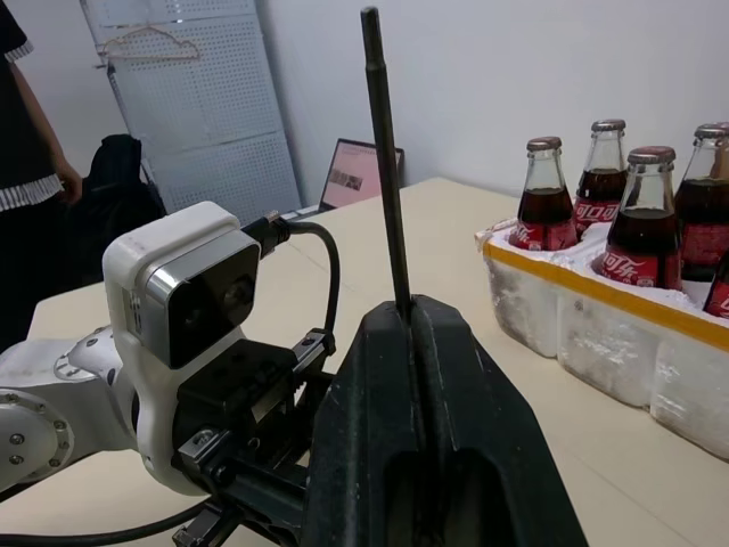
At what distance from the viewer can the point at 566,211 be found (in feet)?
1.24

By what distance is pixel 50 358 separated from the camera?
8.76 inches

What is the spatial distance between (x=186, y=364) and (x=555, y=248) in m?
0.32

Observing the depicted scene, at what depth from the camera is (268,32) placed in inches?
55.92

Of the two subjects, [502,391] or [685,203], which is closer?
[502,391]

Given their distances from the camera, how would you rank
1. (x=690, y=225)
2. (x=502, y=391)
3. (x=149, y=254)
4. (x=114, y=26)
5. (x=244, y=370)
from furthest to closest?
1. (x=114, y=26)
2. (x=690, y=225)
3. (x=244, y=370)
4. (x=149, y=254)
5. (x=502, y=391)

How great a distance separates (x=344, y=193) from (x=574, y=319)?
0.90 m

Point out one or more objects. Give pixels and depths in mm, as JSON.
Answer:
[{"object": "person", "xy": [29, 171], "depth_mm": 953}]

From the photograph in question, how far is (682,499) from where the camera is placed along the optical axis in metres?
0.27

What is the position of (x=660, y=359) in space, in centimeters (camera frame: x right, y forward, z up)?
(20.3, 30.0, -5.7)

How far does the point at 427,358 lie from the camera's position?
7.3cm

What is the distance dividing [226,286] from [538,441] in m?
0.12

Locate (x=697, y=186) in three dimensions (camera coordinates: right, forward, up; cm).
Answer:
(25.5, 33.4, 6.7)

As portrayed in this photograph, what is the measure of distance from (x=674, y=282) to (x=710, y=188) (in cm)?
7.9

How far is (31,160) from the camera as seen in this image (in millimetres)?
952

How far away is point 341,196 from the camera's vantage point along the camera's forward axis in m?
1.21

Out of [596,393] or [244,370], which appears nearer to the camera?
[244,370]

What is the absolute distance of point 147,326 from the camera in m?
0.15
